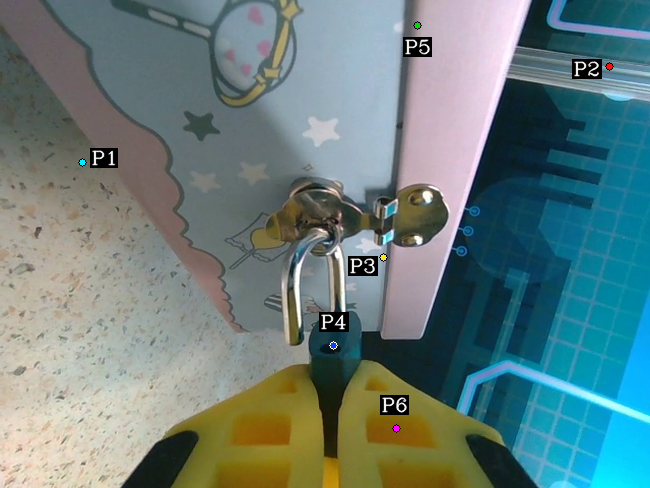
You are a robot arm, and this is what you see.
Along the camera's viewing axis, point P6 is 7.1 centimetres out.
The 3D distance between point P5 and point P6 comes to 6.6 centimetres.
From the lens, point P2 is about 63.0 centimetres away.
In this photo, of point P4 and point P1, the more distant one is point P1.
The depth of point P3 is 10.2 centimetres.
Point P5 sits 5.4 centimetres from the camera.
